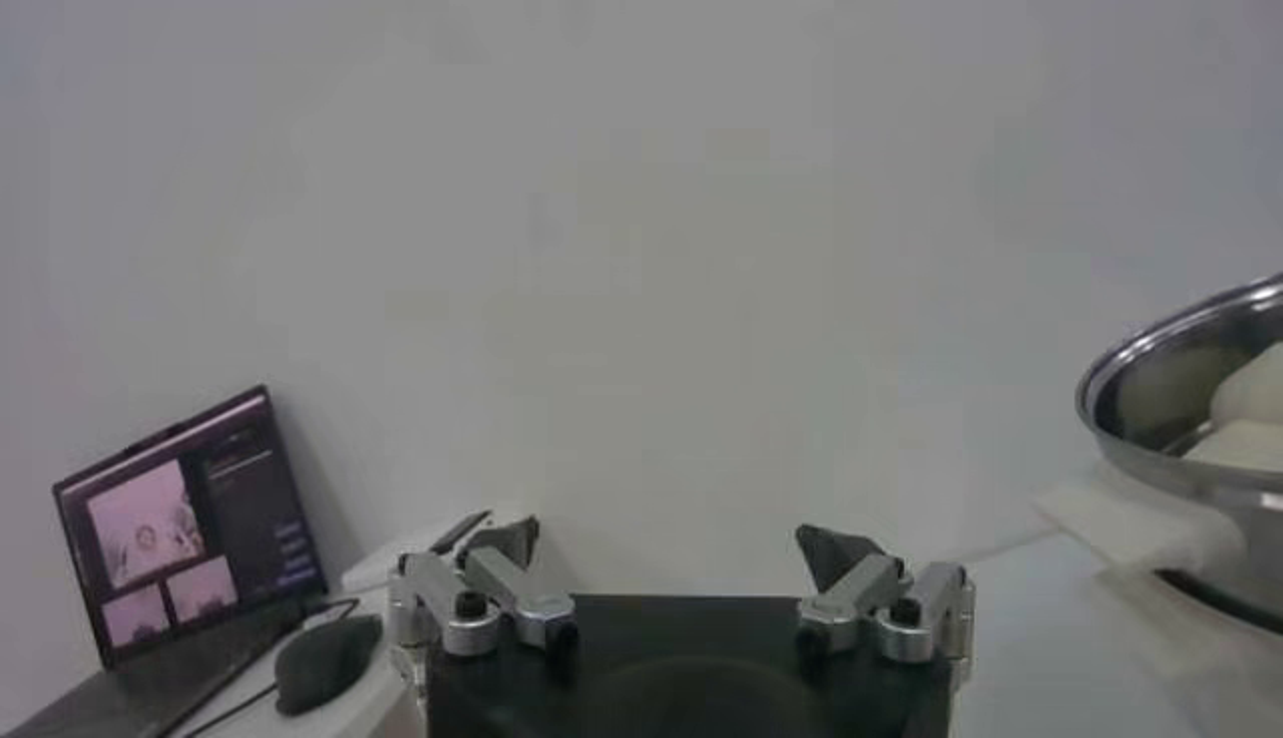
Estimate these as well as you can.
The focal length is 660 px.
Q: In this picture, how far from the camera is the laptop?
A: approximately 78.2 centimetres
